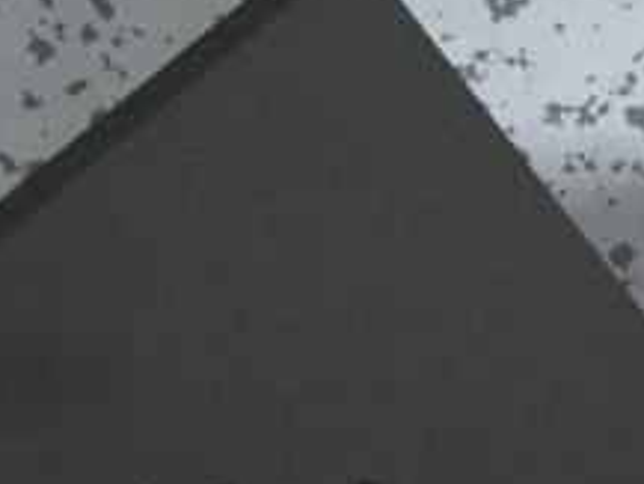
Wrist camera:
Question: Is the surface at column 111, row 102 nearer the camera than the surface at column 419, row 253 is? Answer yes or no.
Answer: No

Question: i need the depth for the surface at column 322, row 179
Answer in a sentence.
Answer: From where the picture was taken, the surface at column 322, row 179 is about 5.9 inches away.

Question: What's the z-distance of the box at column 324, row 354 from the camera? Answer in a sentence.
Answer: Along the camera's viewing axis, the box at column 324, row 354 is 6.3 inches out.

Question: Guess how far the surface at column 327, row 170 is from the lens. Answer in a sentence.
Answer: The estimated depth of the surface at column 327, row 170 from the camera is 5.9 inches.

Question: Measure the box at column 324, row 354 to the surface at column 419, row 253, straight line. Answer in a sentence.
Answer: From the box at column 324, row 354 to the surface at column 419, row 253 it is 0.9 inches.

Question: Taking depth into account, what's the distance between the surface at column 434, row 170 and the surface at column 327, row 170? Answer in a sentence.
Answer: The actual distance between the surface at column 434, row 170 and the surface at column 327, row 170 is close to 0.6 inches.

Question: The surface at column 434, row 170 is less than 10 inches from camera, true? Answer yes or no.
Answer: Yes

